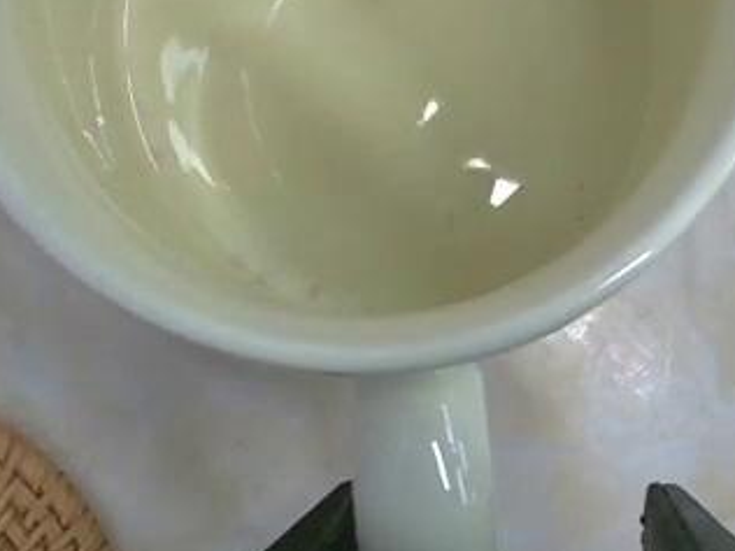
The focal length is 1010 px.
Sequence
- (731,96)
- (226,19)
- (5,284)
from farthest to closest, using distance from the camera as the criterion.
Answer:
(5,284), (226,19), (731,96)

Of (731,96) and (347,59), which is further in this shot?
(347,59)

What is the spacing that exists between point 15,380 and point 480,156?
0.101 m

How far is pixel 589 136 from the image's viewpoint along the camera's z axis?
15.7cm

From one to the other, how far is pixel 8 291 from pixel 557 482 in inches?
4.41

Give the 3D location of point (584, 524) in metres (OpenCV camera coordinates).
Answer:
(0.045, 0.051, 0.199)

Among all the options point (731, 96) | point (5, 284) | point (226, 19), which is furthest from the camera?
point (5, 284)

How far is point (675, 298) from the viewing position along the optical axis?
19.6cm

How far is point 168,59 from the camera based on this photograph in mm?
161

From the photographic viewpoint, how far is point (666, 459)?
0.648 feet

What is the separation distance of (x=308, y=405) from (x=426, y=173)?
6.0 cm

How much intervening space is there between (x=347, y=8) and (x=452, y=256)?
42 mm

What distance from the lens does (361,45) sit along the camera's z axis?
163 mm

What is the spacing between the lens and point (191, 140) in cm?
16.2

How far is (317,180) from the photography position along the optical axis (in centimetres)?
16.2

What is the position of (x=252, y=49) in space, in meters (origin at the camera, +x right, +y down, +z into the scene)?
(-0.017, -0.034, 0.163)

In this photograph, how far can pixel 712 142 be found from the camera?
0.104 meters

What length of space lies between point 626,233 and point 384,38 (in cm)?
7.7

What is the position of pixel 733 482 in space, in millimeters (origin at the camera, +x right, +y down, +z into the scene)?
(76, 43, 197)

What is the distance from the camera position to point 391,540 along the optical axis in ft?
0.377

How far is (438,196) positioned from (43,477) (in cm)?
9.6
